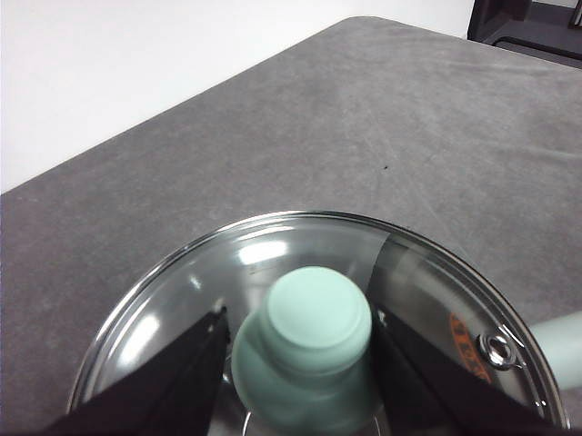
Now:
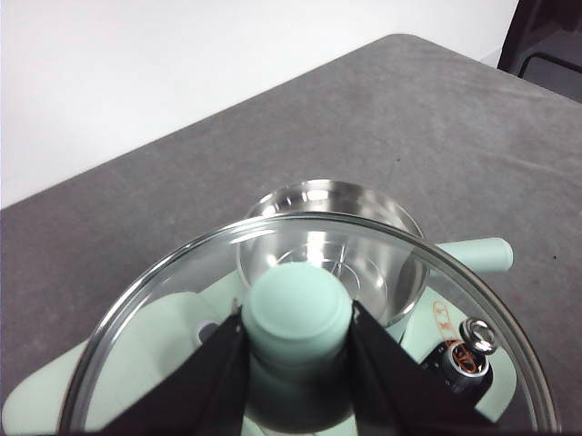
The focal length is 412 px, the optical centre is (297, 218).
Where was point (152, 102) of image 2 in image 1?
[17, 122]
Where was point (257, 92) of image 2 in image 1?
[184, 98]
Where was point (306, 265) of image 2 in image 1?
moved
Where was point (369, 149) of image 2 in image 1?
[344, 157]
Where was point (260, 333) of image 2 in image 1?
moved
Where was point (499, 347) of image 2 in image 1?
moved
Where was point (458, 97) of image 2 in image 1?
[446, 80]
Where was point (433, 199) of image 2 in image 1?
[446, 218]
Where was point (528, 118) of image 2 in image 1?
[539, 96]
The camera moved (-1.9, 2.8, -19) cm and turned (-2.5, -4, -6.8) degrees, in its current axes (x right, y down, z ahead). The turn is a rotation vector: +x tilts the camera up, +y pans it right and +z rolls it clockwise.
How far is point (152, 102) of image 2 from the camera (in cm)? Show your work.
In image 1: (17, 122)
Lens distortion: small
With the camera's turn undone = (17, 122) rotated by (2.5, 4, 6.8) degrees = (68, 77)
Parallax in x = 68 - 152 = -84 px
Pixels from centre = 68 - 297 = -229 px
Depth = (focal length * move right - pixels from centre * move ahead) / parallax = (412 * (-1.9) - (-229) * (-19)) / (-84) = (-782.8 - 4351) / (-84) = -5133.8 / (-84) = 61.1 cm
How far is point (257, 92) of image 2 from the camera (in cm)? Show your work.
In image 1: (184, 98)
Lens distortion: small
With the camera's turn undone = (184, 98) rotated by (2.5, 4, 6.8) degrees = (229, 69)
Parallax in x = 229 - 257 = -28 px
Pixels from centre = 229 - 297 = -68 px
Depth = (focal length * move right - pixels from centre * move ahead) / parallax = (412 * (-1.9) - (-68) * (-19)) / (-28) = (-782.8 - 1292) / (-28) = -2074.8 / (-28) = 74.1 cm
